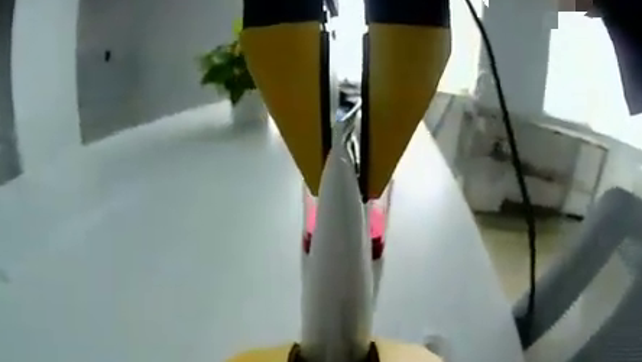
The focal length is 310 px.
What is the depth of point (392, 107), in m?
0.069
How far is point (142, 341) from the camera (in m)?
0.208
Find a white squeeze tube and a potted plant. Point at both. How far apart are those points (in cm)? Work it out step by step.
White squeeze tube: at (339, 271), depth: about 8.0 cm
Potted plant: at (223, 65), depth: about 87.5 cm
Offset across the image: about 58.1 cm
Depth offset = 87.5 - 8.0 = 79.5 cm
Total distance = sqrt(offset across the image^2 + depth offset^2) = sqrt(58.1^2 + 79.5^2) = 98.5 cm
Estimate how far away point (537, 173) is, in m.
1.884
